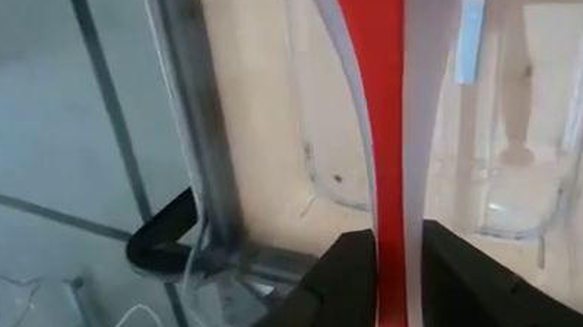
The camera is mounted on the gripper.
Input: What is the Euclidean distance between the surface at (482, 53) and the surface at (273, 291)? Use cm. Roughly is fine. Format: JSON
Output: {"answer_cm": 21}
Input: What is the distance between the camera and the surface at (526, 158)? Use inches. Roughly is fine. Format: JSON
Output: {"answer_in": 9}
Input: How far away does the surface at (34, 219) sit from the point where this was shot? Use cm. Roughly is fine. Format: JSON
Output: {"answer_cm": 239}
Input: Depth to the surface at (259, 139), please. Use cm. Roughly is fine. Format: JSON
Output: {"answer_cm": 29}
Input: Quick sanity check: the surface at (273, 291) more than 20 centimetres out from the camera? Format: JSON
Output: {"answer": true}
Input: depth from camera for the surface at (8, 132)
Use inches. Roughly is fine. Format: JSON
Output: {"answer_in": 83}
